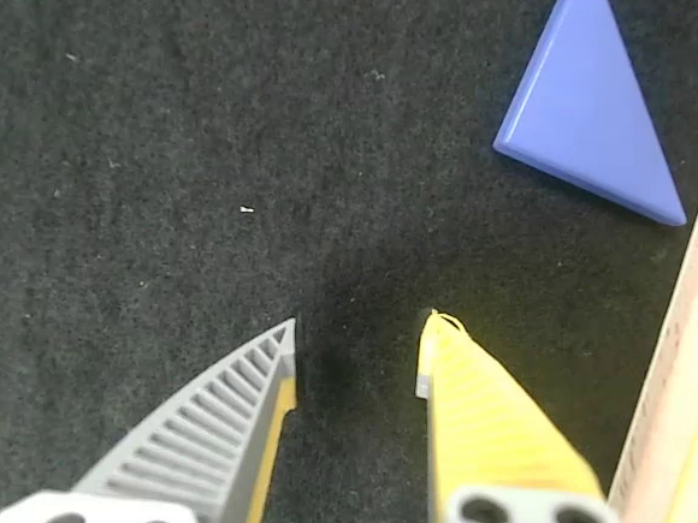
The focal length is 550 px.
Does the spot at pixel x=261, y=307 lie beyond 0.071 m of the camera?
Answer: Yes.
